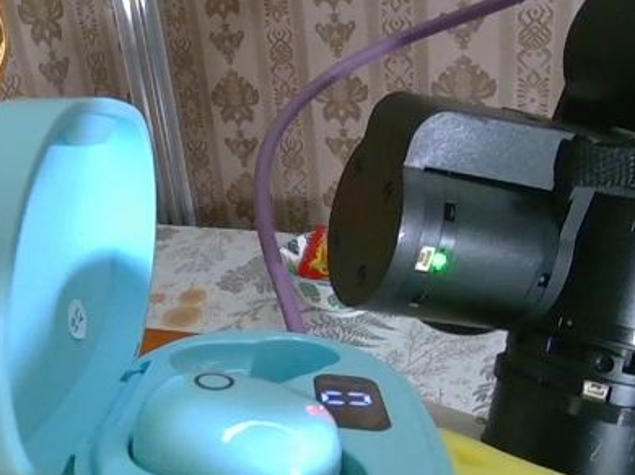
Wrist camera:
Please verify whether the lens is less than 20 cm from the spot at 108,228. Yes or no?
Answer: yes
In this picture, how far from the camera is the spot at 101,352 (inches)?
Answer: 3.4 in
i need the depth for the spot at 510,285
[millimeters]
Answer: 194 mm
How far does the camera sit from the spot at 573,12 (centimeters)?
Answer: 64.4 cm
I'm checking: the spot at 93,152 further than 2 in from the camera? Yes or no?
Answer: yes
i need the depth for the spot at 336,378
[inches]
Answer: 3.3 in
